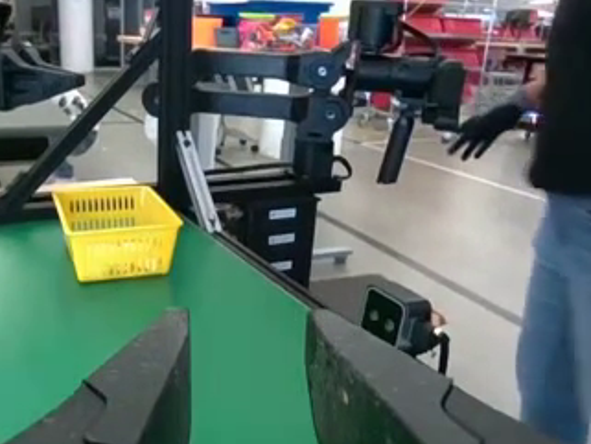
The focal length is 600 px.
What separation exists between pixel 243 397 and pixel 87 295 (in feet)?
0.72

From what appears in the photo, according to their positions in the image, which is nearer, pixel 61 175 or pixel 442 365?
pixel 442 365

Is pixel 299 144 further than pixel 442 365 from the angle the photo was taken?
Yes

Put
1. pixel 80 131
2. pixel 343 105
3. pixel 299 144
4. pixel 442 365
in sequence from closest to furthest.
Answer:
1. pixel 442 365
2. pixel 80 131
3. pixel 343 105
4. pixel 299 144

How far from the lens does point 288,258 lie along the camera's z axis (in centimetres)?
98.9

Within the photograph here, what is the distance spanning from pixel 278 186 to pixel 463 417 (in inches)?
34.41

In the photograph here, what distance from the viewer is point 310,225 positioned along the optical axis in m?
0.99

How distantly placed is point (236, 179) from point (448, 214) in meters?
3.12

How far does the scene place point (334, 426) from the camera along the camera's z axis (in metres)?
0.09

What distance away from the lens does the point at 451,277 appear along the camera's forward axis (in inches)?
116.99

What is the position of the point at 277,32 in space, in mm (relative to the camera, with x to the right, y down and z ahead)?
(-91, -829, 2637)

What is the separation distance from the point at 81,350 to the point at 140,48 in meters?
0.47

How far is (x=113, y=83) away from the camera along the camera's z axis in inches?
30.02

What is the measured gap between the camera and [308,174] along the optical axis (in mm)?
961

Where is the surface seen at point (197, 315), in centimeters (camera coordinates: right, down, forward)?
(-8.7, 8.3, 52.0)

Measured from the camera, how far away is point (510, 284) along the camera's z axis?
9.648 ft

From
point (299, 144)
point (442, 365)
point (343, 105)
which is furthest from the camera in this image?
point (299, 144)

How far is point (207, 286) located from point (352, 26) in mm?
499

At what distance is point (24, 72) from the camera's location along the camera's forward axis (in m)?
0.56

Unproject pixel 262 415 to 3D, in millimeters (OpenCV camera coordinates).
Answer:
(-22, 124, 383)

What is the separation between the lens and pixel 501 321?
8.490 feet

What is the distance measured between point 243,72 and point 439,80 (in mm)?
277

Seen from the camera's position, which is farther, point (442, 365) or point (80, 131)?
point (80, 131)
